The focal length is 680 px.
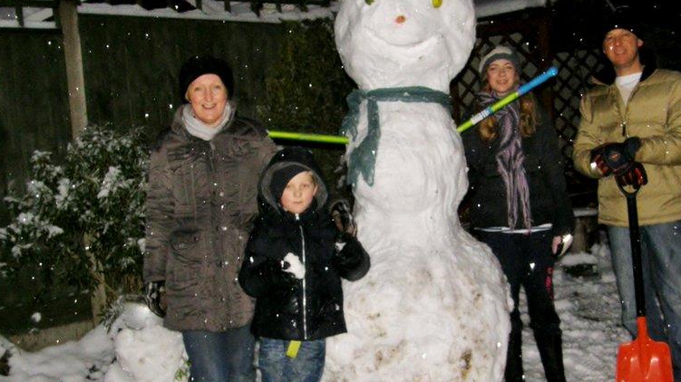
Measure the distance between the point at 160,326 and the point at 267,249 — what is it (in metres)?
0.83

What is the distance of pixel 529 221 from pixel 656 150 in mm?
680

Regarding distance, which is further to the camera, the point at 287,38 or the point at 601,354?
the point at 287,38

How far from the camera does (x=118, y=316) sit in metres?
3.48

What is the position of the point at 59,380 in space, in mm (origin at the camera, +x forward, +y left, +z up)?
(4142, 1657, -1121)

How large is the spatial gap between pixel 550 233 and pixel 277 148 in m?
1.43

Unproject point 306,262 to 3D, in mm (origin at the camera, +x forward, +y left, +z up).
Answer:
(2708, 135, -281)

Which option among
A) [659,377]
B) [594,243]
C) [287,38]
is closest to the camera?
[659,377]

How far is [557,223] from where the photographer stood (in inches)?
131

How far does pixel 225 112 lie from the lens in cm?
284

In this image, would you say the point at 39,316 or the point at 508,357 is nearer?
the point at 508,357

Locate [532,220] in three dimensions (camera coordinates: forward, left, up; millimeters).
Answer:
(3310, -949, -146)

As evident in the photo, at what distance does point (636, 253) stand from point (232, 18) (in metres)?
3.56

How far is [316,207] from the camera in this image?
2.82 m

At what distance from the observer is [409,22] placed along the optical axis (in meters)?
2.97

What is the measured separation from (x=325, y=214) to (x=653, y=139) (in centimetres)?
162

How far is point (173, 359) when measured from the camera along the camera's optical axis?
3195mm

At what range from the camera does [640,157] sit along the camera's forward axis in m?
3.17

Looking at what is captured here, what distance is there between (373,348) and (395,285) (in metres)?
0.27

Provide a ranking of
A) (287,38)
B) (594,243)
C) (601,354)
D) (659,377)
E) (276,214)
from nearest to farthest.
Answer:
(276,214)
(659,377)
(601,354)
(287,38)
(594,243)

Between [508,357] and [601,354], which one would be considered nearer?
[508,357]

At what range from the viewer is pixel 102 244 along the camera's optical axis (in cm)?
418

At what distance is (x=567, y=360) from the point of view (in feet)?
13.2
